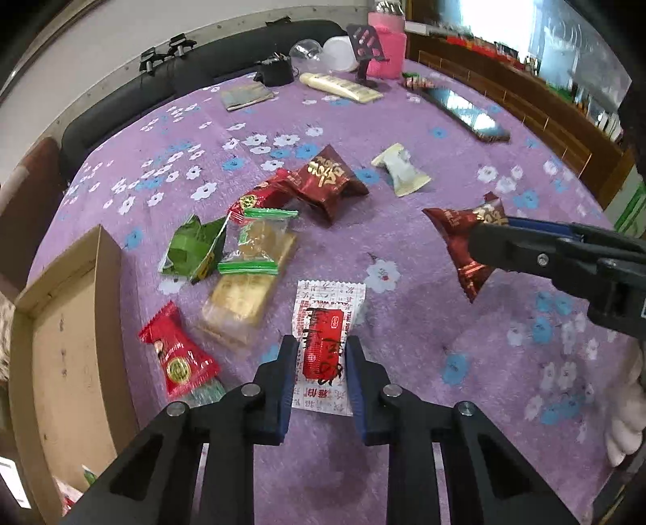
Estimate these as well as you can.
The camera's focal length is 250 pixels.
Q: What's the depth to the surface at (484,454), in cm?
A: 4.7 cm
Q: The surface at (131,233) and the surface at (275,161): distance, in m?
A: 0.162 m
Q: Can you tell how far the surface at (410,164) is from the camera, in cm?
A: 18.5 cm
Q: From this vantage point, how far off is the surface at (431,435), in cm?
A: 6.2 cm
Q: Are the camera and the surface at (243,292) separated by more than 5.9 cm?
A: yes
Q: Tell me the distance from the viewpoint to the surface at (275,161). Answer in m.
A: 0.217 m
